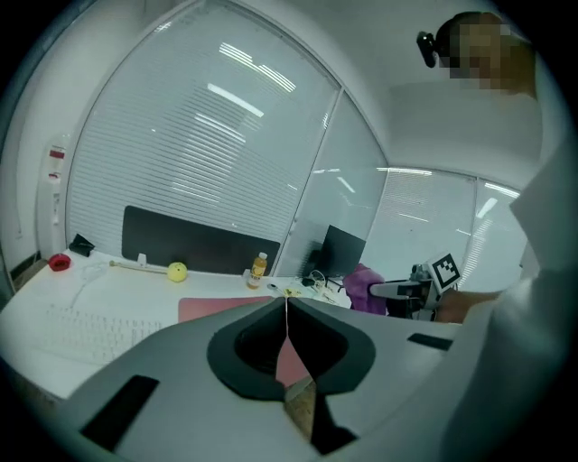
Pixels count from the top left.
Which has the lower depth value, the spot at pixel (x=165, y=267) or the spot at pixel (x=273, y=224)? The spot at pixel (x=165, y=267)
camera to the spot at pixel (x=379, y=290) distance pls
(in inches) 9.4 inches
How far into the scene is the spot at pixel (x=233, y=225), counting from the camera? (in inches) 25.4 inches
